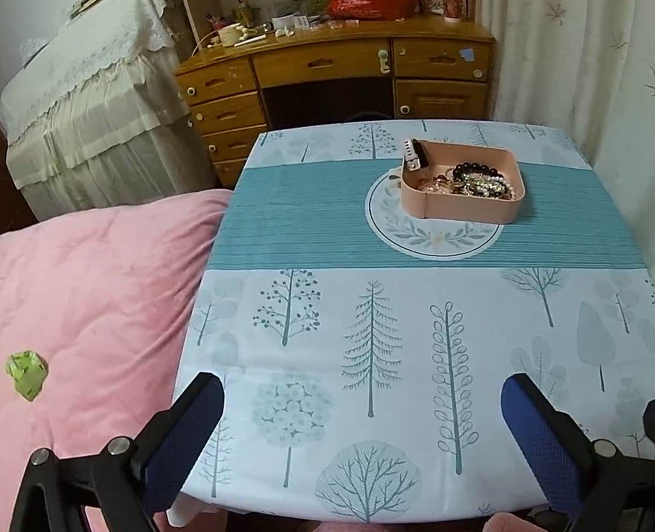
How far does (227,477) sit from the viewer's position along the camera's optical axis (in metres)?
0.288

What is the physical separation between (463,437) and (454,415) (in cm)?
2.5

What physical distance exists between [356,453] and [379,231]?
284mm

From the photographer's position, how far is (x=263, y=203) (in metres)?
0.523

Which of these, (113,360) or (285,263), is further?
(113,360)

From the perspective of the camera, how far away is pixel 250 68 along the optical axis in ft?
3.407

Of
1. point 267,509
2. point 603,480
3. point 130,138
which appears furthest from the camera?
point 130,138

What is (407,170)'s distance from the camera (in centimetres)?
46.5

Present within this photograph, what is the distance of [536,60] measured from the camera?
577 millimetres

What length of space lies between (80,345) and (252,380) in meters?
0.539

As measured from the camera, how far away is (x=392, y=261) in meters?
0.411

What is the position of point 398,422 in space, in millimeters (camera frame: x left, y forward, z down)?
(-68, 296, 154)

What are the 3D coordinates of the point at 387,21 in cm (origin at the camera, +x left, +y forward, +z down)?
(-19.4, 96.9, -91.1)

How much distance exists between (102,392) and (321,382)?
19.13 inches

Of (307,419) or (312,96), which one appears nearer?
(307,419)

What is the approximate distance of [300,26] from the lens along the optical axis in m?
1.046

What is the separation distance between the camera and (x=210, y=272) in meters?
0.457

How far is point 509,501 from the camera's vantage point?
0.220 meters

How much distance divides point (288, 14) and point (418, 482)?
5.659ft

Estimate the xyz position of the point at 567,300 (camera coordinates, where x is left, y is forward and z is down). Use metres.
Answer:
(-0.294, 0.329, 0.039)

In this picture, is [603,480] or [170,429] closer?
[603,480]

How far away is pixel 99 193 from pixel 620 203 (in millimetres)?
2022

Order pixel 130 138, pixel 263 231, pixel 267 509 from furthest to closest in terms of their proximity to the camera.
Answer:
pixel 130 138 → pixel 263 231 → pixel 267 509
